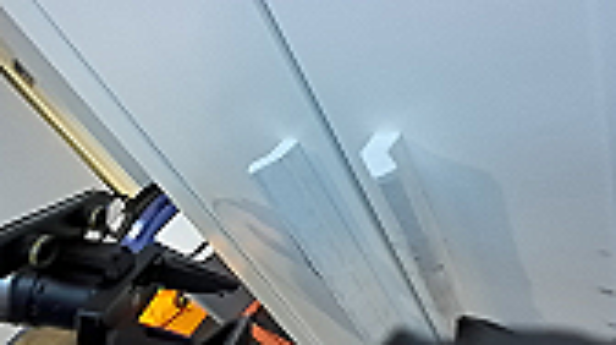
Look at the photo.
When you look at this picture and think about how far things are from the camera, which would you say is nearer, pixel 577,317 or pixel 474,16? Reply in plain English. Pixel 474,16 is nearer.
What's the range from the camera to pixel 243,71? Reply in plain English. Maybe 18.2 centimetres.
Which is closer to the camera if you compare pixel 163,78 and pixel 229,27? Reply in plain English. Pixel 229,27 sits closer.
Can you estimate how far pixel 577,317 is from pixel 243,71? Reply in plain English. Around 20.5 centimetres, point to point.
